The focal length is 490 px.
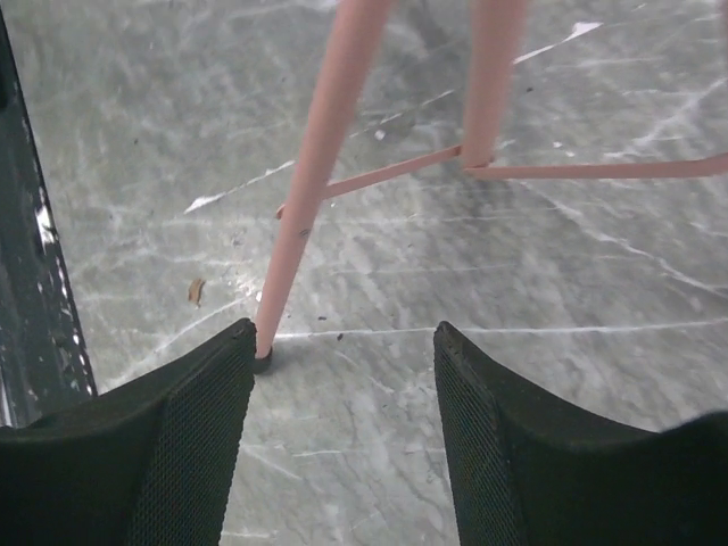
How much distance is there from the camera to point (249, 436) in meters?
0.323

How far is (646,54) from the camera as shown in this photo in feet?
1.104

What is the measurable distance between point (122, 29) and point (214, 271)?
0.231 metres

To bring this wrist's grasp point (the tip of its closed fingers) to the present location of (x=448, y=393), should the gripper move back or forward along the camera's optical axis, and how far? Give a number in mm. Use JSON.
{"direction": "back", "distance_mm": 27}

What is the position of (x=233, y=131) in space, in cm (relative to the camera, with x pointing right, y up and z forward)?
(-9.8, 10.7, 37.1)

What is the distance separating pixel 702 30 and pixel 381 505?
1.252 ft

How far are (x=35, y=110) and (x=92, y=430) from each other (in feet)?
1.432

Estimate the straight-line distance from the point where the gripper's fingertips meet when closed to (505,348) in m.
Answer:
0.190

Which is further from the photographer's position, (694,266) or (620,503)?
(694,266)

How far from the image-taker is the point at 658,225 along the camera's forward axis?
1.027ft

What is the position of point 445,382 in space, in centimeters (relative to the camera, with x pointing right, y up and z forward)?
(2.1, -2.8, 12.8)

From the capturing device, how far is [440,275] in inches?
12.86

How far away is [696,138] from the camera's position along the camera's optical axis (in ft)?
1.051

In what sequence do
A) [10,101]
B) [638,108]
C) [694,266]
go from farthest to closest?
[10,101] → [638,108] → [694,266]

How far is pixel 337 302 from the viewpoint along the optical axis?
333mm

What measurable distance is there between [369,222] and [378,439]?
0.143 m

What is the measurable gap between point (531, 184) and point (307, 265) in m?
0.161

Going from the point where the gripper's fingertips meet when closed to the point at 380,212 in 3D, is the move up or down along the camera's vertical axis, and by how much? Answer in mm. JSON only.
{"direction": "up", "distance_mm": 60}

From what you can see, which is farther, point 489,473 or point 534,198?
point 534,198

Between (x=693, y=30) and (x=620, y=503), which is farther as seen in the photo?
(x=693, y=30)

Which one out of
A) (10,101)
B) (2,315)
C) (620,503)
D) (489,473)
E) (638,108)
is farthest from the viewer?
(10,101)

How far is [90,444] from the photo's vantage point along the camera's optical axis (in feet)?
0.200

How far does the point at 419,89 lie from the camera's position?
0.356 meters

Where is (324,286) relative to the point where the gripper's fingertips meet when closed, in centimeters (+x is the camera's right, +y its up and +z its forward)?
(-2.1, 0.9, 18.7)

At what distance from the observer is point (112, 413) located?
0.079 meters

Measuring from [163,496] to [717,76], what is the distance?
15.79 inches

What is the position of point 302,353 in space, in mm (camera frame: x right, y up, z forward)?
(-41, -53, 330)
